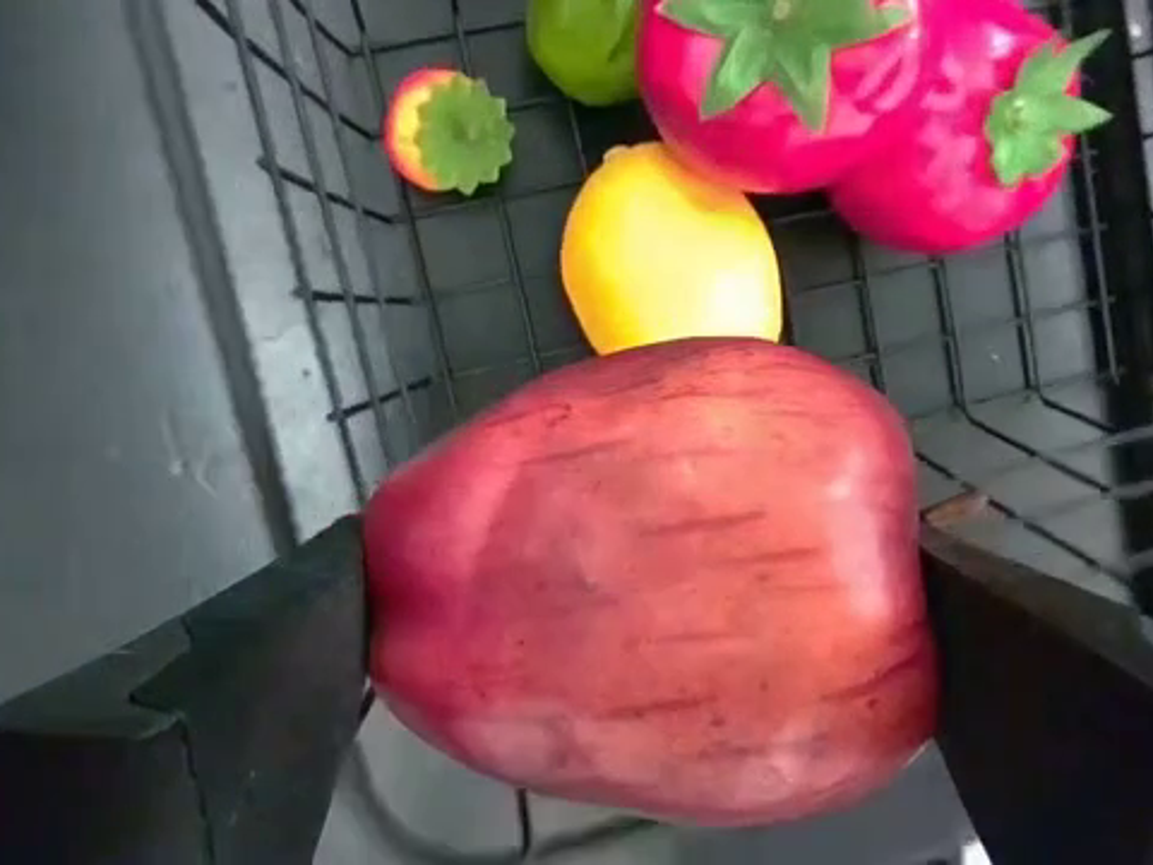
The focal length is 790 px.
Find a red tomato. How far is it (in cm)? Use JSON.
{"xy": [765, 152], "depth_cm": 16.8}
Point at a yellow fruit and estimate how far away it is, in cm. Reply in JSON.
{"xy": [668, 265], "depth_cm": 20.3}
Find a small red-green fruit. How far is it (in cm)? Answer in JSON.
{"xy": [450, 130], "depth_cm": 21.9}
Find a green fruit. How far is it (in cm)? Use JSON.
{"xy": [589, 70], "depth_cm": 21.1}
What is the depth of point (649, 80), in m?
0.17
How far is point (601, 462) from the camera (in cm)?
8.8
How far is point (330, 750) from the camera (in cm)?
8.9
